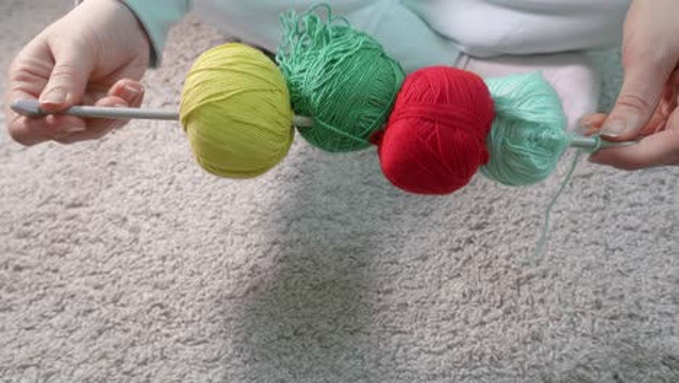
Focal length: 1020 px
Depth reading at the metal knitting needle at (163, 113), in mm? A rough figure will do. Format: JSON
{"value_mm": 564}
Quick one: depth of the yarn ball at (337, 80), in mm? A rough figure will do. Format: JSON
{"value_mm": 553}
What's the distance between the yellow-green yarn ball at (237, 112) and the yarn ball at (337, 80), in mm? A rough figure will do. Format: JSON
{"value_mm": 57}
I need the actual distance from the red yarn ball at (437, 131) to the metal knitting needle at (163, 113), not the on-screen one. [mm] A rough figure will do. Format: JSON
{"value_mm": 152}
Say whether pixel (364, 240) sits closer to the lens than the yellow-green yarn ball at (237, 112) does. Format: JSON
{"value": false}
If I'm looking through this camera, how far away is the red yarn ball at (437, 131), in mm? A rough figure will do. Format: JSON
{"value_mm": 542}
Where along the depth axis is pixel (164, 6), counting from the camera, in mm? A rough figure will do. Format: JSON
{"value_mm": 697}
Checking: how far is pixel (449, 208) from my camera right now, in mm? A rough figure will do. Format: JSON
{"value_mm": 760}
